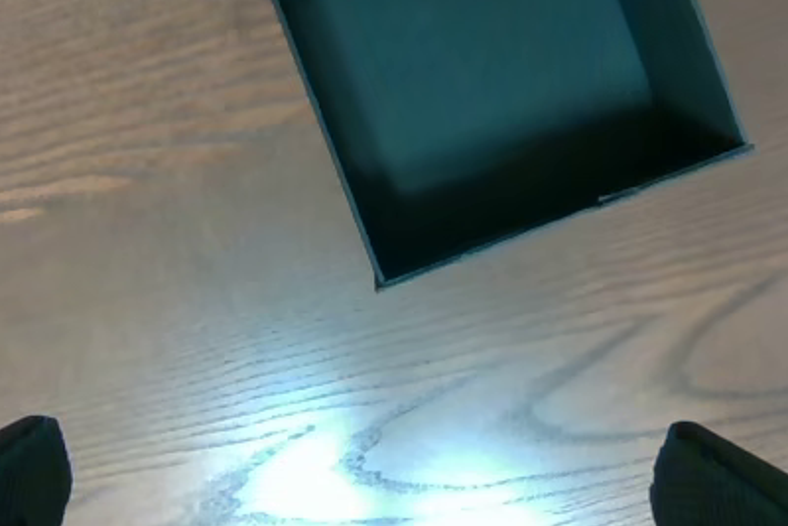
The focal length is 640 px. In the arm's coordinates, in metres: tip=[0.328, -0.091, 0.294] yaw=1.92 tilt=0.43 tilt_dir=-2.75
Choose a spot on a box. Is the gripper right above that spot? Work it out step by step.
Box: at (511, 69)
Where the gripper would land: (361, 268)
Offset right in the picture: about 0.089 m
Offset up in the picture: about 0.123 m
Picture right, in the arm's axes = (cos(yaw), sin(yaw)) = (cos(1.92), sin(1.92)) = (-0.342, 0.940)
Picture up, in the arm's axes = (-sin(yaw), cos(yaw)) = (-0.940, -0.342)
Move = offset right * picture right + offset up * picture up = 0.089 * (-0.342, 0.940) + 0.123 * (-0.940, -0.342) = (-0.146, 0.042) m
Target = tip + move = (0.328, -0.091) + (-0.146, 0.042) = (0.182, -0.049) m
Length of the move = sqrt((-0.146)^2 + 0.042^2) = 0.152 m
Lined up (within 0.02 m)? 0.152 >= 0.02, so no
